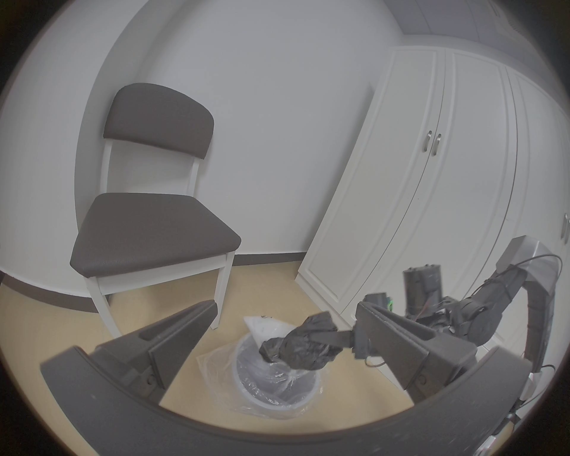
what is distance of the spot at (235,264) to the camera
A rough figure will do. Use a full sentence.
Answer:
The range from the camera to the spot at (235,264) is 960 millimeters.
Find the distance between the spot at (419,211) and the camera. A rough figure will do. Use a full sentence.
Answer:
The distance from the camera to the spot at (419,211) is 512 millimeters.
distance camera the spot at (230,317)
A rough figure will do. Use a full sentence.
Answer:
The estimated depth of the spot at (230,317) from the camera is 617 millimeters.
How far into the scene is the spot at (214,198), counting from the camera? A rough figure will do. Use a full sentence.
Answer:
The spot at (214,198) appears at a camera distance of 696 millimeters.
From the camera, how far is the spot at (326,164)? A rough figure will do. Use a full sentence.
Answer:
Seen from the camera, the spot at (326,164) lies at a depth of 977 millimeters.
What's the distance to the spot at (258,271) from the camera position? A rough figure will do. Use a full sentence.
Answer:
In this image, the depth of the spot at (258,271) is roughly 1009 millimeters.
